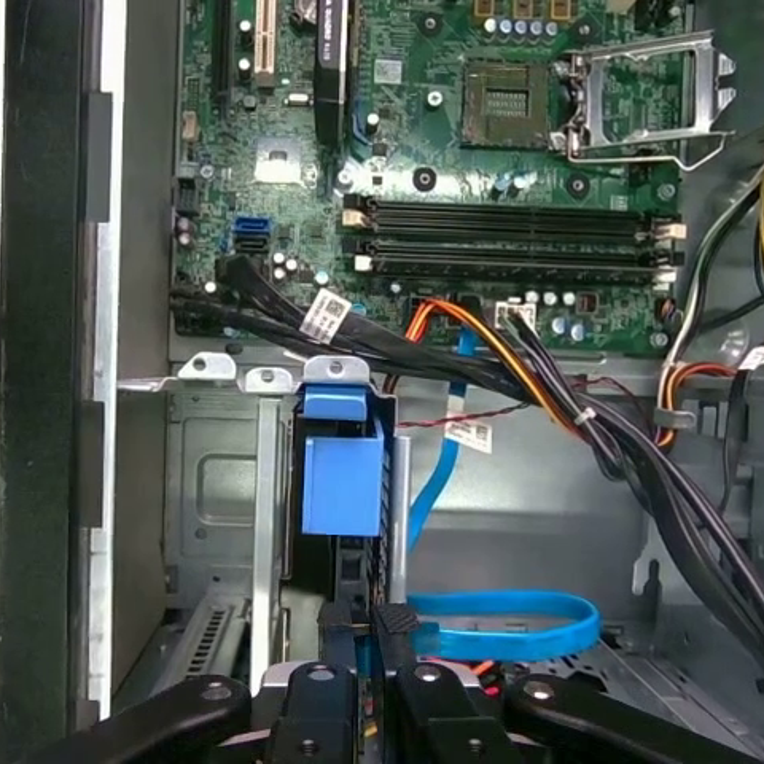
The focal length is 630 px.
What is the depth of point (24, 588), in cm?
15.3
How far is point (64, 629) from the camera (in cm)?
15.4
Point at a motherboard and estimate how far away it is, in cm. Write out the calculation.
Location: (374, 150)
Edges: (177, 167), (680, 178)
Size in the image = sqrt((680 - 177)^2 + (178 - 167)^2) = 503 px
Physical size: about 24.6 cm
Distance from the camera = focal length * physical size / size in the image = 630 * 24.6 / 503 = 30.8 cm
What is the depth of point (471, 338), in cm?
27.3
